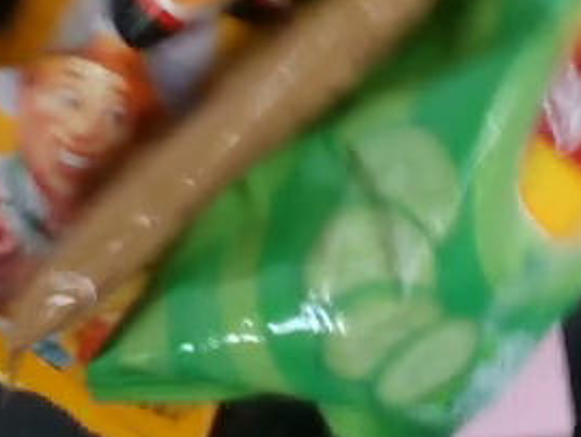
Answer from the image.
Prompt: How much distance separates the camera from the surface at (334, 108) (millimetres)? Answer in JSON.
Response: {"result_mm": 305}

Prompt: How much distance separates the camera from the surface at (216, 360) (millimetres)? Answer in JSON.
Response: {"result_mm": 295}

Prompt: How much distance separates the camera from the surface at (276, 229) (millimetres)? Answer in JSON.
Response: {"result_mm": 294}

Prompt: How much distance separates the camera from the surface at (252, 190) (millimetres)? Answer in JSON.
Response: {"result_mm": 306}

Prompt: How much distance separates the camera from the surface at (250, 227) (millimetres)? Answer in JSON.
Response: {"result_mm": 299}

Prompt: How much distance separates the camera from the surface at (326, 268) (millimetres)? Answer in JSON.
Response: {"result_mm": 286}

